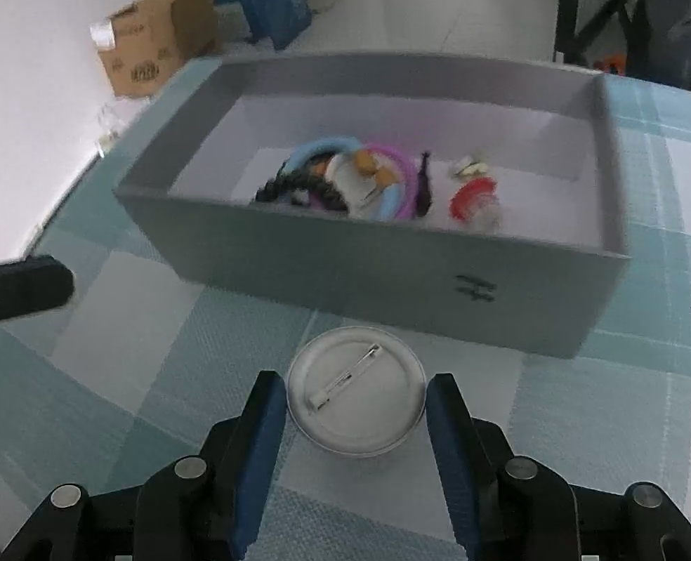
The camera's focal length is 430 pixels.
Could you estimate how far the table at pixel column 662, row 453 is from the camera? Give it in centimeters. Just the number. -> 11.2
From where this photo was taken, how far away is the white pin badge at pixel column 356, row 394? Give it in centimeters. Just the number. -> 12.4
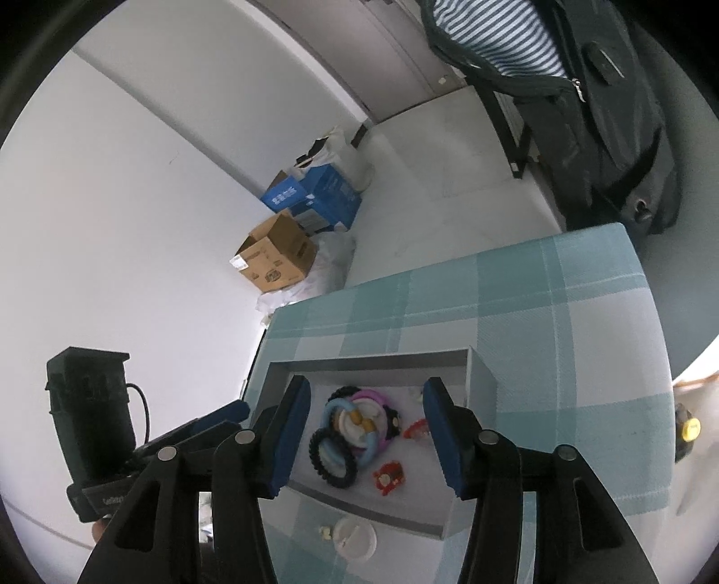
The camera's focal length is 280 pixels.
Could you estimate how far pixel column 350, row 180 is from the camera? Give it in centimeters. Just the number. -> 129.4
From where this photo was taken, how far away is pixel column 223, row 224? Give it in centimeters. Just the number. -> 101.4
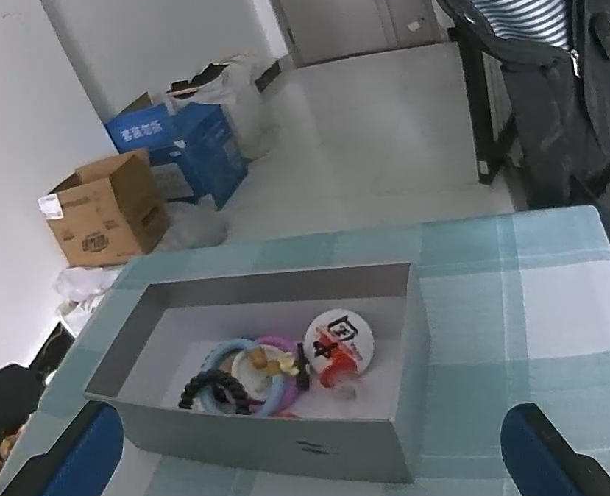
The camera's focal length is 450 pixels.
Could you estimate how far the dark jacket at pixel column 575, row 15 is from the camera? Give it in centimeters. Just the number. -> 28.4
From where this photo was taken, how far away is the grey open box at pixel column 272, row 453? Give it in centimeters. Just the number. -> 20.5
